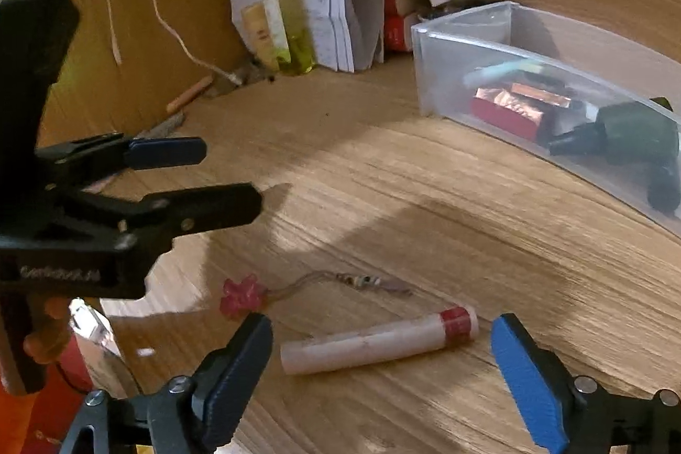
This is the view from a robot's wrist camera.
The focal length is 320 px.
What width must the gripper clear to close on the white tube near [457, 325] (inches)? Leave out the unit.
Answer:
0.6
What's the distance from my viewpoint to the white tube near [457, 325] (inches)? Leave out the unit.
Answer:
4.9
